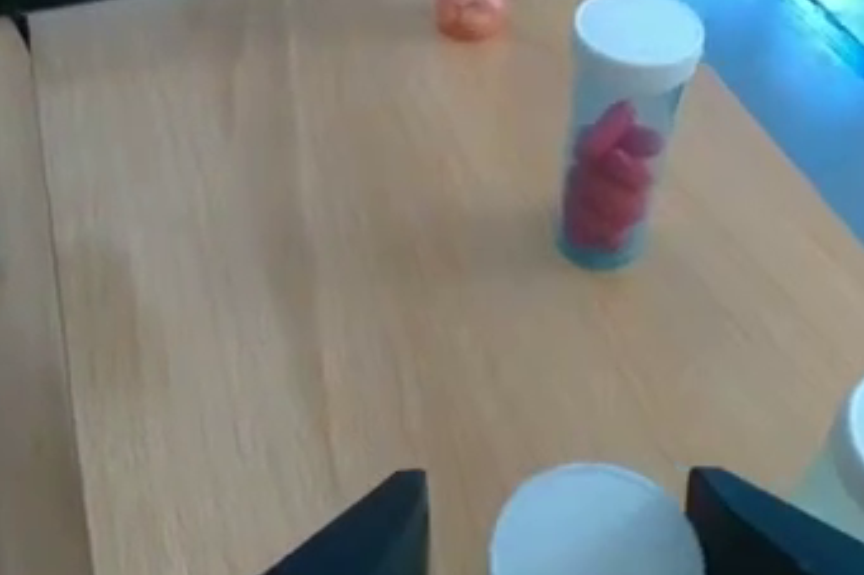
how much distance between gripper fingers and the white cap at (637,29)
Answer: 10.4 cm
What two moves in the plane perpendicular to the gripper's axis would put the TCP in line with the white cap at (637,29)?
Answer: 1.8 cm right, 6.0 cm up
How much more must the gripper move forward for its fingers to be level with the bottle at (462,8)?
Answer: 18.2 cm
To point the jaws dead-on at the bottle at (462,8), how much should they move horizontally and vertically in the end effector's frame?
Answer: 2.1 cm left, 6.8 cm up
